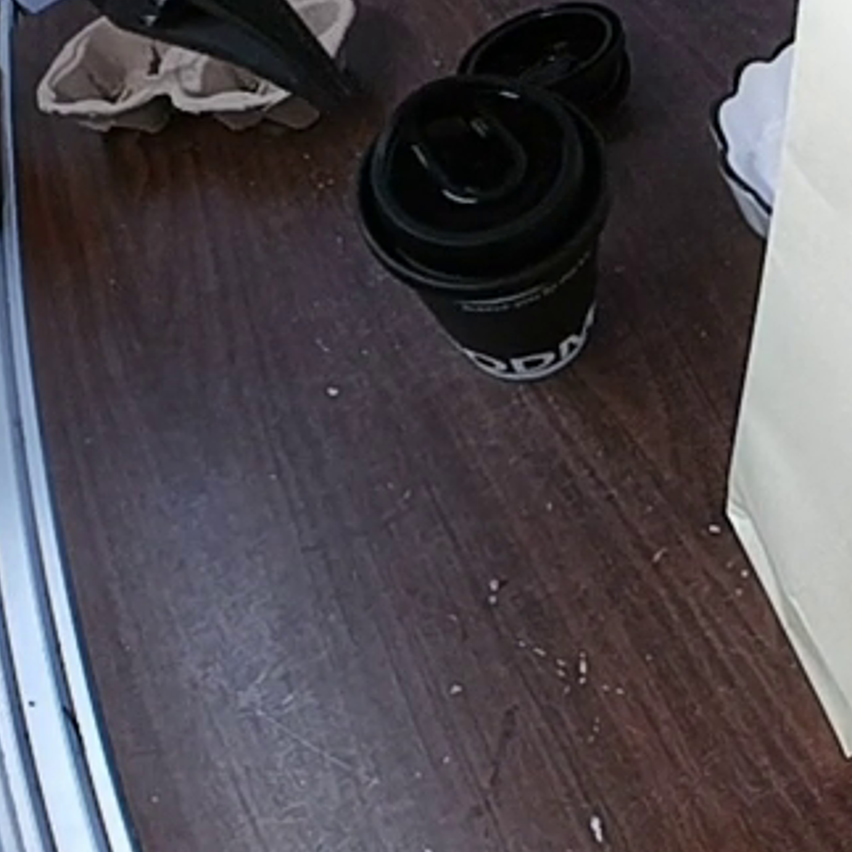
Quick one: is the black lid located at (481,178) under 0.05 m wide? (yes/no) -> no
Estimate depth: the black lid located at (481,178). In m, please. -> around 0.300 m
